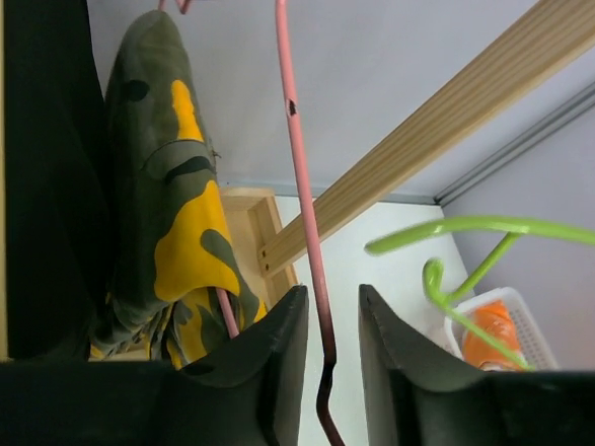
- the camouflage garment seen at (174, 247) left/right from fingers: Left by 0.09 m.
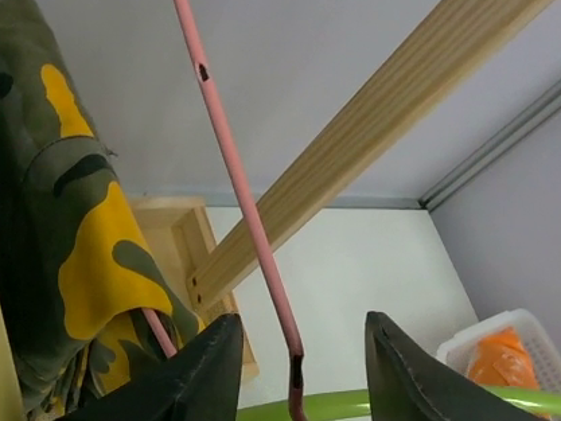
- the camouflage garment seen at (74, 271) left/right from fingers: Left by 0.10 m.
